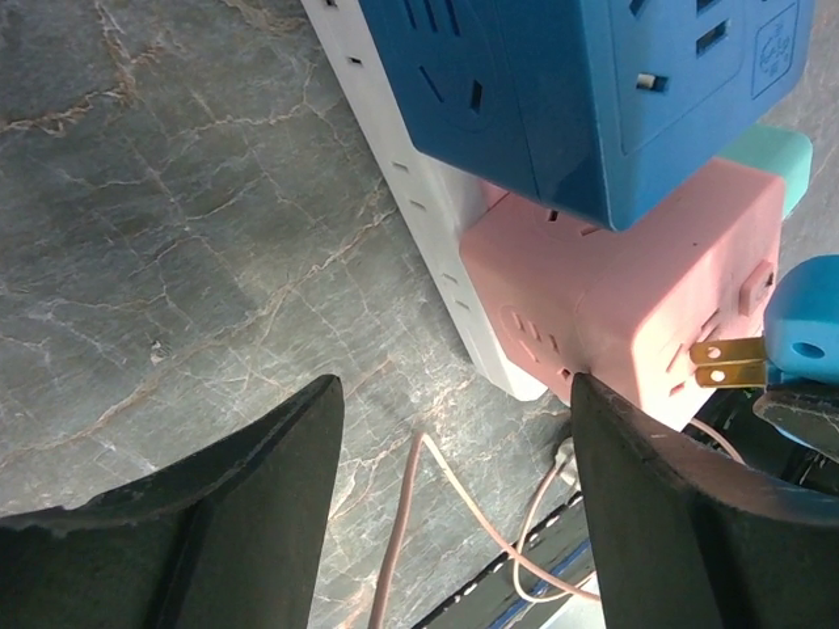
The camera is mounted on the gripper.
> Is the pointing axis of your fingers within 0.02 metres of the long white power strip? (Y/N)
N
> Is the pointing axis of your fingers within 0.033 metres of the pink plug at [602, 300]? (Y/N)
N
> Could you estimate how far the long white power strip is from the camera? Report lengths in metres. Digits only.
0.147
